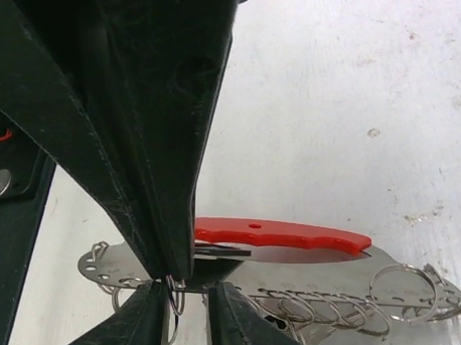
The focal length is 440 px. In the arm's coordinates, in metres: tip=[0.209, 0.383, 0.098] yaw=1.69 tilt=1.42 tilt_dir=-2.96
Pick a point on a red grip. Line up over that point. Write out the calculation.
Red grip: at (218, 229)
Spot straight below the gripper: (187, 290)
Offset right in the picture: about 0.003 m
Offset up in the picture: about 0.040 m
Picture right, in the arm's axes = (cos(yaw), sin(yaw)) = (cos(1.69), sin(1.69)) = (-0.119, 0.993)
Picture up, in the arm's axes = (-sin(yaw), cos(yaw)) = (-0.993, -0.119)
Move = offset right * picture right + offset up * picture up = 0.003 * (-0.119, 0.993) + 0.040 * (-0.993, -0.119) = (-0.040, -0.002) m
Target = tip + move = (0.209, 0.383) + (-0.040, -0.002) = (0.169, 0.381) m
Length of the move = sqrt((-0.040)^2 + (-0.002)^2) = 0.040 m
Lined up to begin with (within 0.02 m)? 0.040 >= 0.02, so no
